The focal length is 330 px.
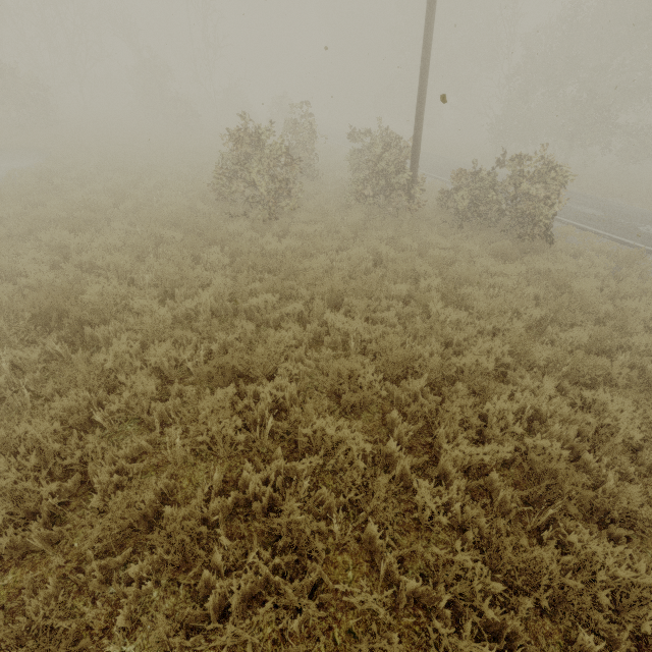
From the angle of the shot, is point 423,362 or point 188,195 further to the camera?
point 188,195

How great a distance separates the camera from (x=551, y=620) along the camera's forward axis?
3.02 meters

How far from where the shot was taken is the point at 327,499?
11.5 ft

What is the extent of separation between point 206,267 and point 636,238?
15060 mm

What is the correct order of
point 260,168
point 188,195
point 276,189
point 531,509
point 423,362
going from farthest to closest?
point 188,195 > point 276,189 > point 260,168 > point 423,362 > point 531,509

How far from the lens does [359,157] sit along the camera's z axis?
13203mm

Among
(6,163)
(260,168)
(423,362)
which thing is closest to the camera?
(423,362)

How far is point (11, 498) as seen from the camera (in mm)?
3154

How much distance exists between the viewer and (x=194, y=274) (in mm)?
6641

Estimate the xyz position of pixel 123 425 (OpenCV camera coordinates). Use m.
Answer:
(-2.67, 1.31, 4.31)

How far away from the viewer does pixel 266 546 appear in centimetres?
331

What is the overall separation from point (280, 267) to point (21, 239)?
691 centimetres

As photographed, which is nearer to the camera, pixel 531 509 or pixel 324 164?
pixel 531 509

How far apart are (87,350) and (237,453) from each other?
3.01m

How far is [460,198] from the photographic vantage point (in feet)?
35.5

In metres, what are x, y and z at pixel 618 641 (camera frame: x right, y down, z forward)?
(2.57, 2.76, 2.86)

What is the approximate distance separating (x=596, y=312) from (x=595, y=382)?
301 centimetres

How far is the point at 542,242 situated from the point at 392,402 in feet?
27.7

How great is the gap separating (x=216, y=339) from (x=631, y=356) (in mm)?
7537

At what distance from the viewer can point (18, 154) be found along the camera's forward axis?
53.9 feet

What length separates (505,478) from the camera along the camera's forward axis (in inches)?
164

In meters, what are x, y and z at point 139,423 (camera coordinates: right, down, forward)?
(-2.50, 1.30, 4.35)

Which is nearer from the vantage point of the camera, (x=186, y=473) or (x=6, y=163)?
(x=186, y=473)
